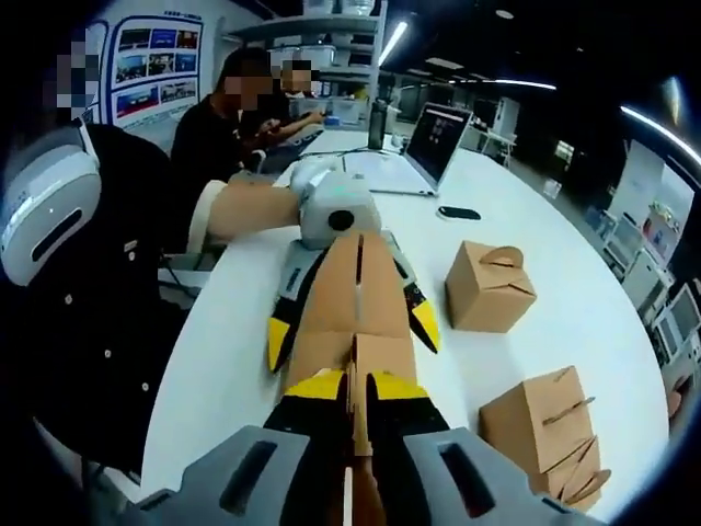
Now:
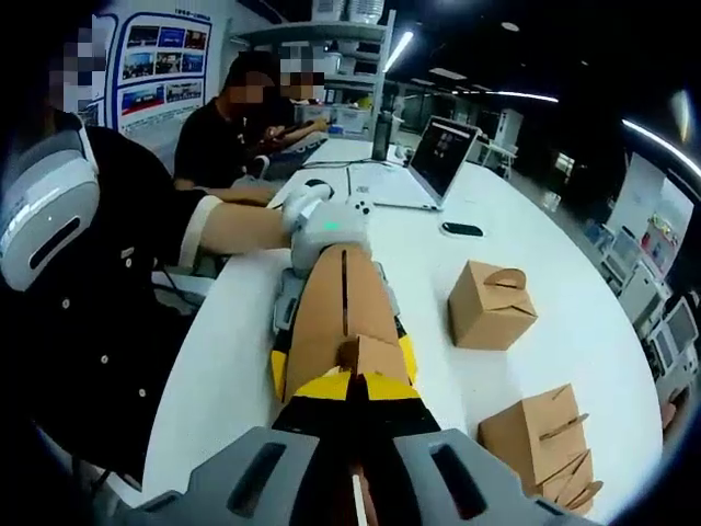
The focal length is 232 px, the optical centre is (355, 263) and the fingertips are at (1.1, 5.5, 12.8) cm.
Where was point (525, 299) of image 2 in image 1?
[523, 278]
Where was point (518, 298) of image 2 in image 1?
[516, 277]
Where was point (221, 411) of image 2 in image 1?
[219, 400]
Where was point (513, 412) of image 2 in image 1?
[514, 395]
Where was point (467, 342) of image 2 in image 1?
[465, 324]
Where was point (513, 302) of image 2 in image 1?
[510, 281]
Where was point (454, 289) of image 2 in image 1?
[450, 271]
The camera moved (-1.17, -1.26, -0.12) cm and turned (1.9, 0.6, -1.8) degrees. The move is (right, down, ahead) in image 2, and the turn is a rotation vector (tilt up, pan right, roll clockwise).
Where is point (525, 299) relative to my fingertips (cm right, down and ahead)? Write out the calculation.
Match in image 1: (523, 278)
Lens distortion: too large to triangulate
Depth by eye ≈ 24.7 cm
Right of the camera ≈ 22.7 cm
Down from the camera ≈ 4.8 cm
Offset = (right, down, depth) - fingertips = (22.7, 4.8, 24.7) - (1.1, 5.5, 12.8) = (21.6, -0.7, 11.9) cm
Would the fingertips close on that exact spot? no
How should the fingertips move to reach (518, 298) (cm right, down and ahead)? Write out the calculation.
Match in image 1: (516, 277)
Lens distortion: too large to triangulate
Depth by eye ≈ 24.7 cm
Right of the camera ≈ 21.3 cm
Down from the camera ≈ 4.6 cm
Offset = (right, down, depth) - fingertips = (21.3, 4.6, 24.7) - (1.1, 5.5, 12.8) = (20.2, -0.9, 11.9) cm
Would the fingertips close on that exact spot? no
